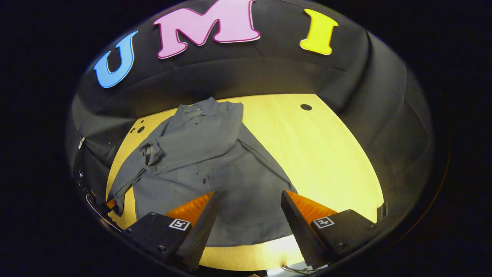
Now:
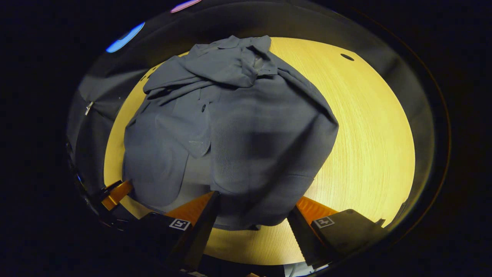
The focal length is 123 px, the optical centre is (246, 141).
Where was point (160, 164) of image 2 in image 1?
hidden
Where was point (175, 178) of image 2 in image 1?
hidden
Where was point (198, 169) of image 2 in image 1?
hidden
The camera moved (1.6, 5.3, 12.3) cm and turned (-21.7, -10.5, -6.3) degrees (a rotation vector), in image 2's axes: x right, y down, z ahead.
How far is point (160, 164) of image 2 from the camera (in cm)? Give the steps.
In image 1: hidden, so can't triangulate
Depth ≈ 17.1 cm
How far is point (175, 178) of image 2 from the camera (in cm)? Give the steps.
In image 1: hidden, so can't triangulate
Depth ≈ 16.1 cm
